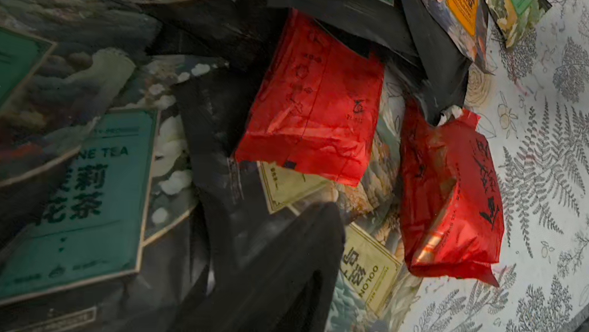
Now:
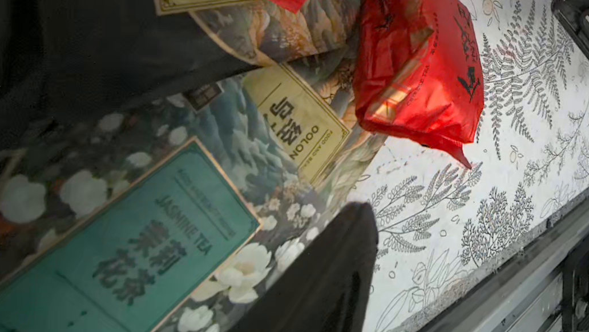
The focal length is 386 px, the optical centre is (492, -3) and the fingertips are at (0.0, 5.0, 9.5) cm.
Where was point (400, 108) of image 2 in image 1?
[437, 250]
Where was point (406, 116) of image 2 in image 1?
[442, 254]
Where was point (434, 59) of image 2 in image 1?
[459, 204]
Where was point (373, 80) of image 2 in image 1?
[415, 225]
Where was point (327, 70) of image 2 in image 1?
[381, 217]
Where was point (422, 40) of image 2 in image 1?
[449, 190]
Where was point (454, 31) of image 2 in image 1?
[474, 169]
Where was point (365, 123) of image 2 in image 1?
[412, 268]
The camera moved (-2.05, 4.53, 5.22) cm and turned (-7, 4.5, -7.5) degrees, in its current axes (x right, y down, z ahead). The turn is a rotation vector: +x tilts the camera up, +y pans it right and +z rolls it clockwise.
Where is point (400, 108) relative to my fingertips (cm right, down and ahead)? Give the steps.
Match in image 1: (437, 250)
Lens distortion: small, but non-square pixels can throw off triangulation
Depth ≈ 14.0 cm
Right of the camera ≈ -3.3 cm
Down from the camera ≈ 3.7 cm
Offset = (right, down, depth) − fingertips = (-3.3, 3.7, 14.0) − (0.0, 5.0, 9.5) = (-3.3, -1.3, 4.5) cm
Between the fingers? no
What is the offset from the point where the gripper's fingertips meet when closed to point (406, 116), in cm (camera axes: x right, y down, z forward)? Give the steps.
Match in image 1: (442, 254)
Lens distortion: small, but non-square pixels can throw off triangulation
Depth ≈ 14.2 cm
Right of the camera ≈ -3.2 cm
Down from the camera ≈ 4.1 cm
Offset = (right, down, depth) − fingertips = (-3.2, 4.1, 14.2) − (0.0, 5.0, 9.5) = (-3.2, -0.9, 4.7) cm
Between the fingers? no
